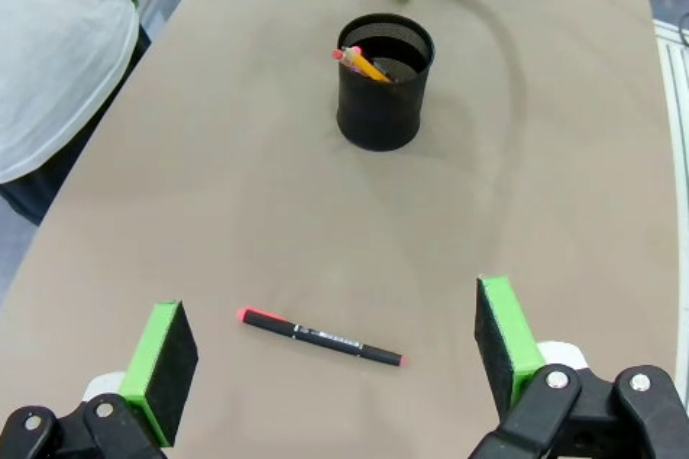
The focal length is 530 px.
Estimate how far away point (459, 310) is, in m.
0.411
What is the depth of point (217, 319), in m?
0.412
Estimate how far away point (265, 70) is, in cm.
55.7
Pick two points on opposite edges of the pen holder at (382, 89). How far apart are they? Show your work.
Physical size: about 12.6 cm
Edges: (385, 13), (385, 149)
Apparent size = 149 - 13 = 136 px
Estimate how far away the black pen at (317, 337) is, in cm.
42.0
